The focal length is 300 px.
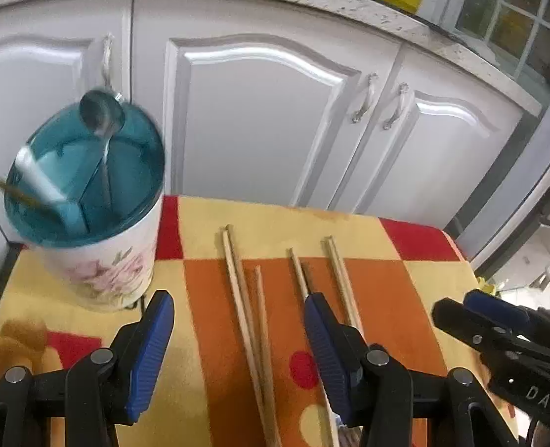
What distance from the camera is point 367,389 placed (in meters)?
0.072

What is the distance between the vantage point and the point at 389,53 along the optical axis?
44.7cm

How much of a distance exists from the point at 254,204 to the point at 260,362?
0.189m

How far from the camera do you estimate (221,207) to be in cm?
34.8

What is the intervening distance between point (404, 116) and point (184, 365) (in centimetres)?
57.7

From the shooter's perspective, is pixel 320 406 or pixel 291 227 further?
pixel 291 227

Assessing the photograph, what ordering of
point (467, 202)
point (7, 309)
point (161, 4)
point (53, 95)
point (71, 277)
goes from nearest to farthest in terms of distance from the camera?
point (71, 277) < point (7, 309) < point (161, 4) < point (53, 95) < point (467, 202)

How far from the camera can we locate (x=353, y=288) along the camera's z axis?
31.9 centimetres

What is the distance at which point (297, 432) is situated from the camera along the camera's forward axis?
204 millimetres

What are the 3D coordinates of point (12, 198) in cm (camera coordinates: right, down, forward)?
(-17.1, -1.7, 14.5)

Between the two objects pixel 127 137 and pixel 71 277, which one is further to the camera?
pixel 127 137

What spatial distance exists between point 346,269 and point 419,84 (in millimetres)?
409

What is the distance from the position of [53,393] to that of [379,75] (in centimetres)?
58.2

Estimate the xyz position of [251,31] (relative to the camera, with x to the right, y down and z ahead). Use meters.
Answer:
(-0.028, -0.293, 0.400)

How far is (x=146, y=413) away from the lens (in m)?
0.184

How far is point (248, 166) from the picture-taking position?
60.4 centimetres

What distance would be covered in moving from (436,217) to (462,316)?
795 millimetres

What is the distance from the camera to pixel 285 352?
9.91 inches

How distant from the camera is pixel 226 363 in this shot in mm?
232

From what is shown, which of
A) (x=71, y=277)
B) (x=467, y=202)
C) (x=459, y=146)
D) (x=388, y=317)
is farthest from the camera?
(x=467, y=202)

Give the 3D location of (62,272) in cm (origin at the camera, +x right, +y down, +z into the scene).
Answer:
(-14.0, 3.3, 16.4)

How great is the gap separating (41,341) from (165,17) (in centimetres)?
44.6
